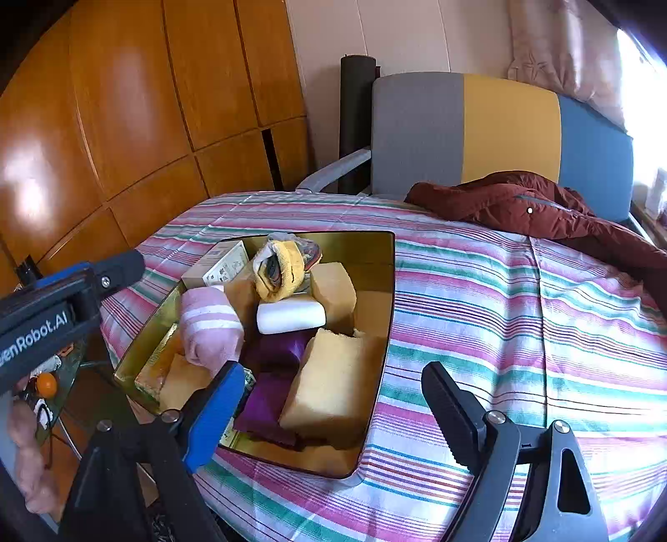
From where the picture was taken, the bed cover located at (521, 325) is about 23 centimetres away.
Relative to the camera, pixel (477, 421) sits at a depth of 6 centimetres.
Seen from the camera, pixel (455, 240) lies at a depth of 36 centimetres.
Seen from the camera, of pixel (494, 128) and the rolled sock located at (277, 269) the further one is pixel (494, 128).
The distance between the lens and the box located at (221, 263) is 32 centimetres.
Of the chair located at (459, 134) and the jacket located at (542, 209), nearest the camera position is the jacket.
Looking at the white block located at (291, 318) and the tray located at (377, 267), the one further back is the tray.
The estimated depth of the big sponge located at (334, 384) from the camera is 17 centimetres.
